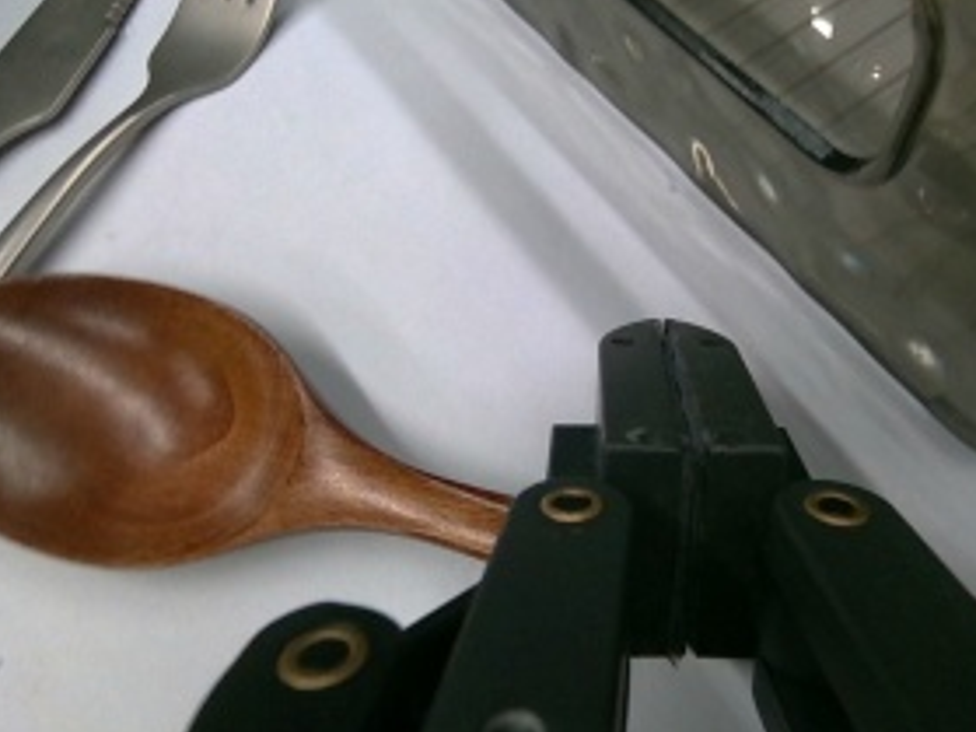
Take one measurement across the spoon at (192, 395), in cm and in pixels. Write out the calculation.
Physical span ~ 3.9 cm
Opposite edges: (192, 295), (192, 558)
Span in the image = 558 - 295 = 263 px
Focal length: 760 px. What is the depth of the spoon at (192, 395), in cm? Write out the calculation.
Depth = focal length * physical span / span in the image = 760 * 3.9 / 263 = 11.3 cm
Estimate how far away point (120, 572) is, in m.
0.112
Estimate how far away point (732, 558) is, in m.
0.072
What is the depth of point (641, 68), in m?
0.120
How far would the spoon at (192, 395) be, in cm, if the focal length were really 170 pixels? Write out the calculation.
Depth = focal length * physical span / span in the image = 170 * 3.9 / 263 = 2.5 cm
